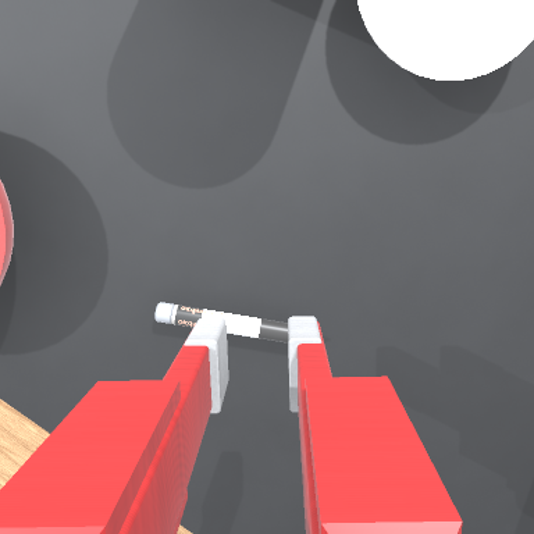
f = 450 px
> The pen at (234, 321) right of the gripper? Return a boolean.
False
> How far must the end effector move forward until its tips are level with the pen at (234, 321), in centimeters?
7.0 centimeters.
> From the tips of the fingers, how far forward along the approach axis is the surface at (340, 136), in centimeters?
7.8 centimeters.
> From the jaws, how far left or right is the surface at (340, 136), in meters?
0.036 meters to the right.
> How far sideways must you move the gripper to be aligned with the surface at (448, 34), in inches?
3.3 inches to the right.
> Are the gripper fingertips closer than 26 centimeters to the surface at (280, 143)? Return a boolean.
True
